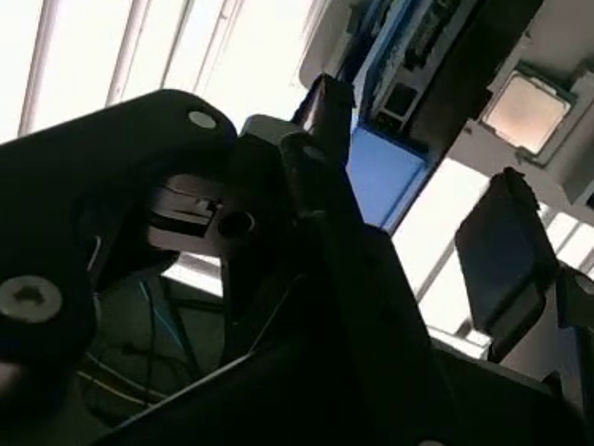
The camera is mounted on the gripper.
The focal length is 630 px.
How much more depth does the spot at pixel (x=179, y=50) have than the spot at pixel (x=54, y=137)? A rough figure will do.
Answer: 23 centimetres
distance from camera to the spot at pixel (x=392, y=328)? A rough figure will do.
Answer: 8 centimetres
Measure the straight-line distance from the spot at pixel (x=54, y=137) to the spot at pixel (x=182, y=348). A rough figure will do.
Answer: 139 centimetres
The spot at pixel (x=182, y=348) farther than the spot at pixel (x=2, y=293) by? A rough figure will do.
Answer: 137 centimetres
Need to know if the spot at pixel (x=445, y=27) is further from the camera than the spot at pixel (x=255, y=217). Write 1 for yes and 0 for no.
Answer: 1
